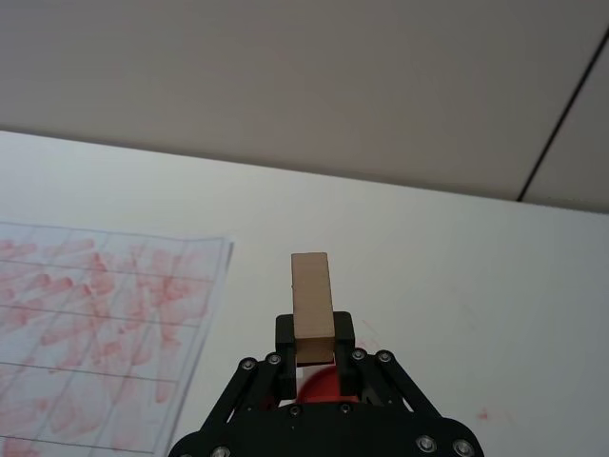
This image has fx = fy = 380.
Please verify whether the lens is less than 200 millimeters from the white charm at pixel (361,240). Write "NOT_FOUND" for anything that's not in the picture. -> NOT_FOUND
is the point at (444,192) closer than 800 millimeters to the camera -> yep
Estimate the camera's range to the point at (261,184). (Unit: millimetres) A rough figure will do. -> 367 millimeters
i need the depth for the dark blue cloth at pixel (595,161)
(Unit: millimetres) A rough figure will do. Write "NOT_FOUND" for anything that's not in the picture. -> NOT_FOUND
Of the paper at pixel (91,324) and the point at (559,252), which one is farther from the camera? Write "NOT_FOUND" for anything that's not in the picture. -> the point at (559,252)
